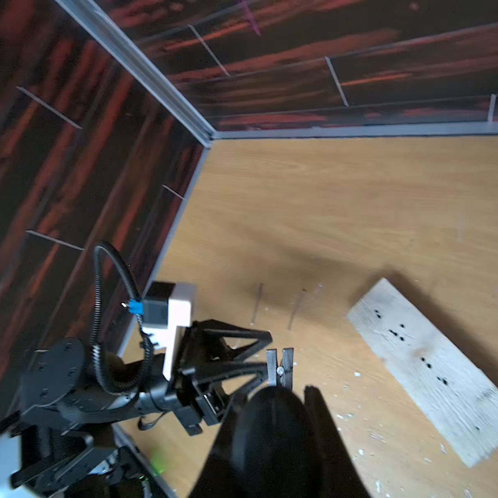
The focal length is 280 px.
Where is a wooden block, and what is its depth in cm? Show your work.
Pixel: (473, 413)
Opposite edges: (406, 391), (457, 348)
Size in the image = √((457 - 406)² + (391 - 348)²) = 67 px
Actual size ≈ 7.8 cm
Depth = focal length · actual size / size in the image = 280 · 7.8 / 67 = 32.6 cm
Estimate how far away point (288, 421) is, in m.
0.071
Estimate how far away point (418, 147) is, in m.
0.480
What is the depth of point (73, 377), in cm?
26.4
